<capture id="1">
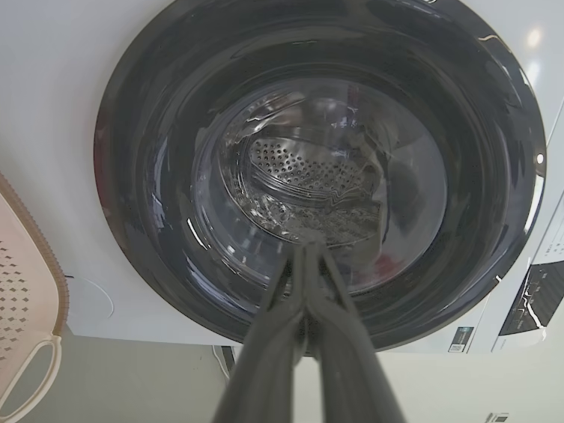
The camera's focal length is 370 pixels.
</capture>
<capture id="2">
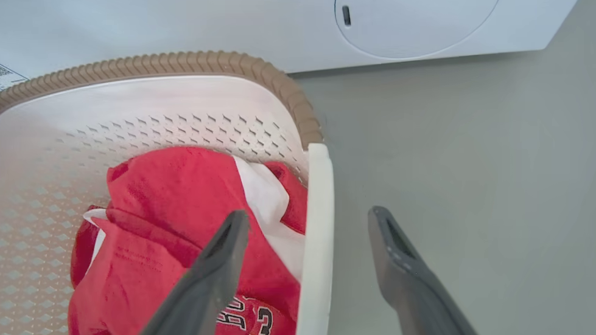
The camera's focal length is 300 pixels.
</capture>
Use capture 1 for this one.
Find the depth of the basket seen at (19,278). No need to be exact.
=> It's about 19 inches away.
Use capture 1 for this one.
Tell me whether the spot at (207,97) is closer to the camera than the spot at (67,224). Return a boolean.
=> True
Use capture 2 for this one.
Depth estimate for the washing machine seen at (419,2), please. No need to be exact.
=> The depth is 6 inches.
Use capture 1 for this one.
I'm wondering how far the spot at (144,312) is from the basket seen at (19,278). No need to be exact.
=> About 8 inches apart.
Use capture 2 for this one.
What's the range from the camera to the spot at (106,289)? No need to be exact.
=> Roughly 8 inches.
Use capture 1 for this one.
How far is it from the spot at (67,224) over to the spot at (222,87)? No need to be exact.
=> Estimated: 13 inches.
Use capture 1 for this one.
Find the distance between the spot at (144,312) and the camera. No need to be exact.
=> Close to 25 inches.
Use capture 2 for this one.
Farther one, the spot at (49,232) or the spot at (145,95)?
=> The spot at (49,232).
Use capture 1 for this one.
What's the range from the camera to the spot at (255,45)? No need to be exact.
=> Looks like 13 inches.
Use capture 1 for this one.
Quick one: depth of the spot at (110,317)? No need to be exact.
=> The spot at (110,317) sits about 26 inches away.
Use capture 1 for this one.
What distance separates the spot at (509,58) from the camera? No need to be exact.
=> Its depth is about 12 inches.
